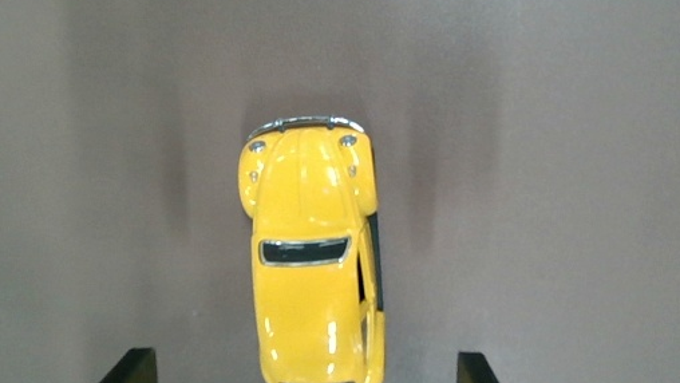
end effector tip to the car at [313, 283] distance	3 centimetres
